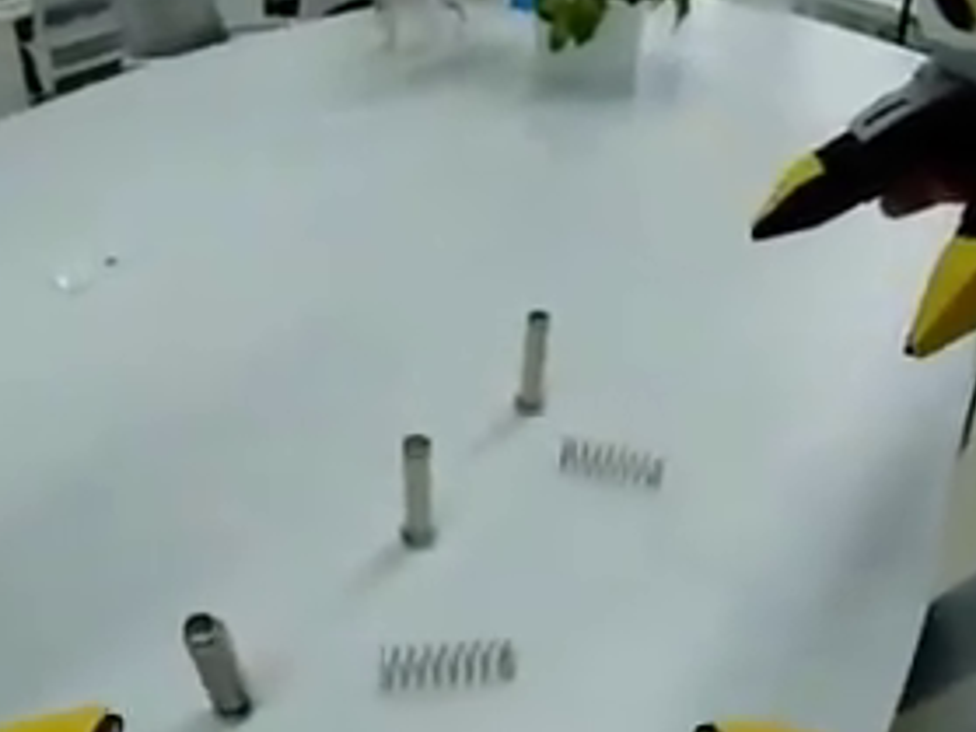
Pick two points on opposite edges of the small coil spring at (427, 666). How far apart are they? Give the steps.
Real size ≈ 5.4 cm
Edge pixels: (378, 669), (514, 662)
Apparent size = √((514 − 378)² + (669 − 662)²) = 136 px
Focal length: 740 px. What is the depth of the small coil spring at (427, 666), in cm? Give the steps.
Depth = focal length × real size / apparent size = 740 × 5.4 / 136 = 29.4 cm
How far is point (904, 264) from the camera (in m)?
0.535
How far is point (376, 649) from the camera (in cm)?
28.6
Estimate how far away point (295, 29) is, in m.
1.240
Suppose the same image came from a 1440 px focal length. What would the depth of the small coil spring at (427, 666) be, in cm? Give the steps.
Depth = focal length × real size / apparent size = 1440 × 5.4 / 136 = 57.2 cm
